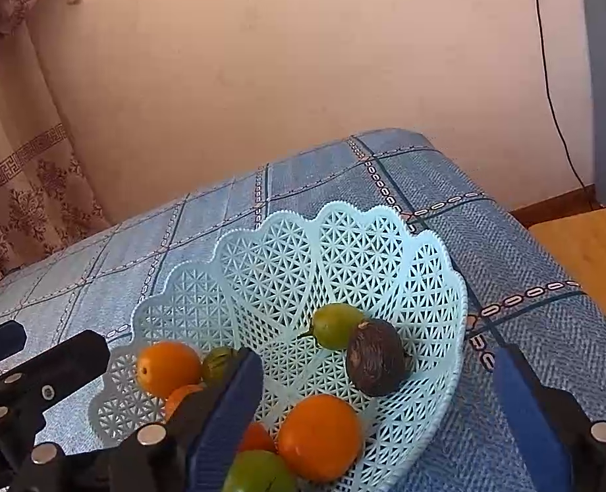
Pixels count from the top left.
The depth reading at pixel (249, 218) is 428 mm.
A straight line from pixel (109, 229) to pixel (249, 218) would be 305 mm long.
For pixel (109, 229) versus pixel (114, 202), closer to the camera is pixel (109, 229).
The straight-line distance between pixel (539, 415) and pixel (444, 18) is 1221 mm.
